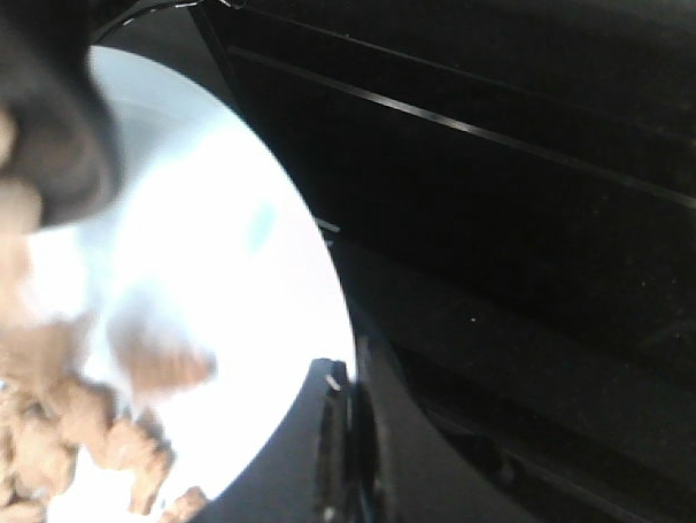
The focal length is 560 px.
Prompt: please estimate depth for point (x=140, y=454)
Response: 15.1 cm

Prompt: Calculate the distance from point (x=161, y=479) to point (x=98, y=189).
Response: 7.8 cm

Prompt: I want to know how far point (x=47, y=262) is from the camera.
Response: 16.4 cm

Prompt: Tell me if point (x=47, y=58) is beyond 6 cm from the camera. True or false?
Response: true

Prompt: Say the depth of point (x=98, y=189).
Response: 15.0 cm

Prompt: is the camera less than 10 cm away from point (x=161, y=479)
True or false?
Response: false

